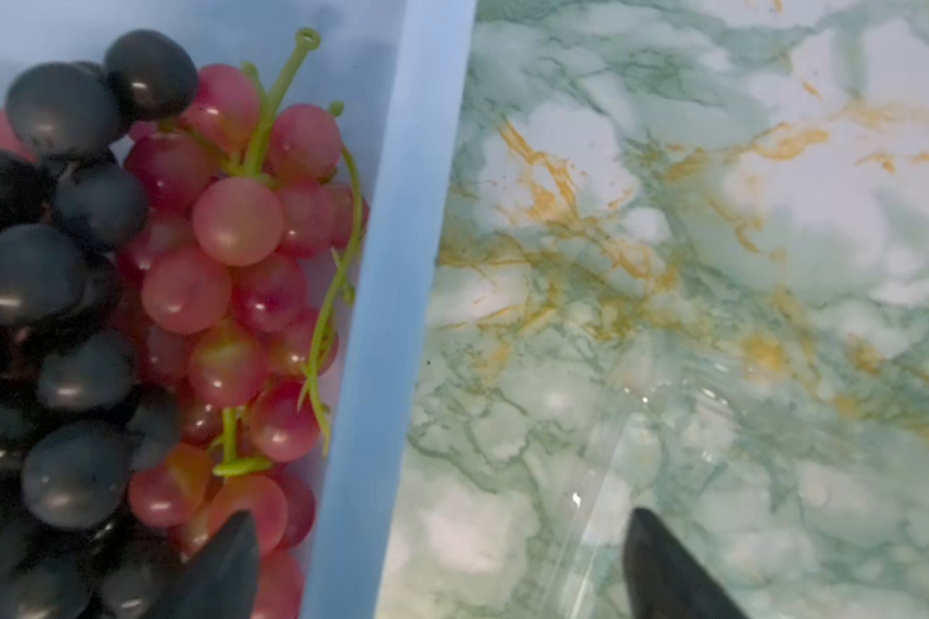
Q1. Where should a highlight box go to cover the stem near <271, 111>, left or right?
A1. left

Q2. With 12 o'clock as straight ahead, which is closer to the direction of the stem near <271, 111> for a viewer at the camera looking where it looks: 3 o'clock or 9 o'clock?
A2. 9 o'clock

